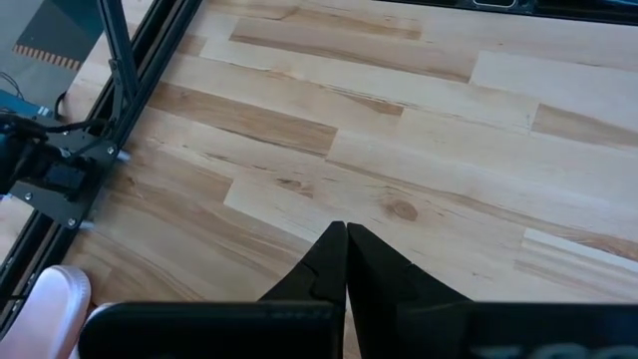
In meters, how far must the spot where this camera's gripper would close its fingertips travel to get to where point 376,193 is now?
0.24

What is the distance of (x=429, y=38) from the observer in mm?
380

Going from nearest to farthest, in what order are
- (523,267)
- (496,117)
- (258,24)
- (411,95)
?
1. (523,267)
2. (496,117)
3. (411,95)
4. (258,24)

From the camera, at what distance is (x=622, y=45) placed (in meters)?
0.32

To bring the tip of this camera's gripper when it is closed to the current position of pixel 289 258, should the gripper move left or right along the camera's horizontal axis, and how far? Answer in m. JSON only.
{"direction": "left", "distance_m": 0.044}

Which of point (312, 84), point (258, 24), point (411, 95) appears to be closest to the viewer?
point (411, 95)

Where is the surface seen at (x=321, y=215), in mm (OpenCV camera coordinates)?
(0, 37, 355)

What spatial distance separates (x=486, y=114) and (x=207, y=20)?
16.90 inches

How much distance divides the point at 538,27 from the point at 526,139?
132 millimetres

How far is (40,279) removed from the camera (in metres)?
0.40

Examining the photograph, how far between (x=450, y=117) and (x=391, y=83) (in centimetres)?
7.9

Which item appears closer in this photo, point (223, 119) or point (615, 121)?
point (615, 121)

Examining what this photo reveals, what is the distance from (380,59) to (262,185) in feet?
0.69

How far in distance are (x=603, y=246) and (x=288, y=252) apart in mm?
290

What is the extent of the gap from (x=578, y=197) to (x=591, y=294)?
0.08 metres

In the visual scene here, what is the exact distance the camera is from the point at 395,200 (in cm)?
33.7

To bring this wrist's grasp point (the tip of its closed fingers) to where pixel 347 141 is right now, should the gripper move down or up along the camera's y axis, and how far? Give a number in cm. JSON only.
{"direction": "up", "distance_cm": 6.7}

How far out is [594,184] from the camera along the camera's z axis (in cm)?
28.9

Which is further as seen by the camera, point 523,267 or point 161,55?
point 161,55

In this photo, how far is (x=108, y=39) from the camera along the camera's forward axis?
0.42 m

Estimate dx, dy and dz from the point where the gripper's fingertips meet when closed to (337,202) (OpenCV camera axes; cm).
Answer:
(0.8, 0.3, 24.4)

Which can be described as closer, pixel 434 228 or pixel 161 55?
pixel 434 228

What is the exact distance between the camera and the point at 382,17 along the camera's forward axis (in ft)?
1.34

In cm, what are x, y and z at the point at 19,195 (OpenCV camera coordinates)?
(-44.3, 2.0, 46.9)

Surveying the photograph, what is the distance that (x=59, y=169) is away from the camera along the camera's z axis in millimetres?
411

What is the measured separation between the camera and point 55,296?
1.279 ft

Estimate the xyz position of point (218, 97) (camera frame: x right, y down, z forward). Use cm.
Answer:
(-14.2, -11.9, 44.9)
